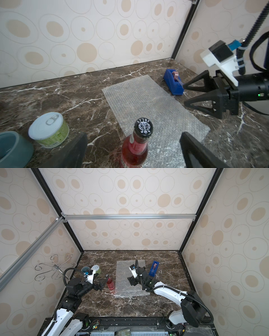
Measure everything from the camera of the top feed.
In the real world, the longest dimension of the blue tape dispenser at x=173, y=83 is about 0.156 metres.
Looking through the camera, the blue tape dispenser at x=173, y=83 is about 0.512 metres away.
